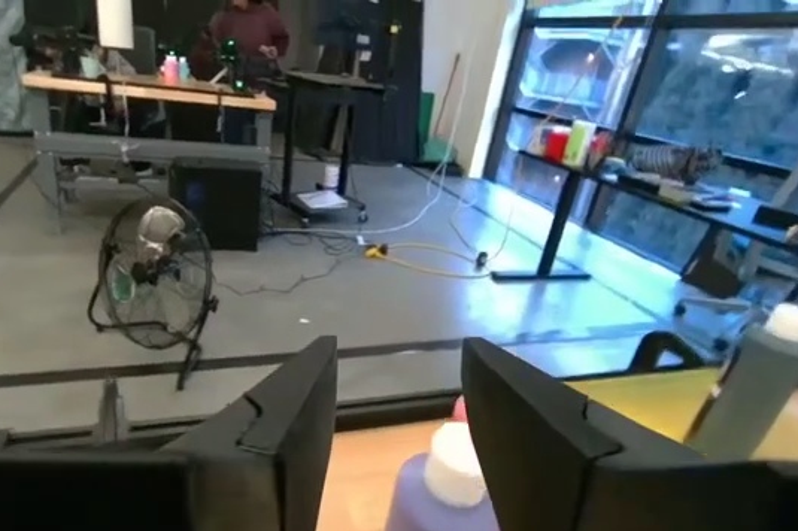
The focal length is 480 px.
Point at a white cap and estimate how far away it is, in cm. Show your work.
Location: (454, 470)
Opposite edges: (440, 429), (461, 506)
Span in the image = √((461 - 440)² + (506 - 429)²) = 80 px
Actual span ≈ 3.2 cm
Depth = focal length × actual span / span in the image = 480 × 3.2 / 80 = 19.2 cm
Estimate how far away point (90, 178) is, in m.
2.737
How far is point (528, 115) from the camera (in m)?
4.908
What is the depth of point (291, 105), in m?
3.119
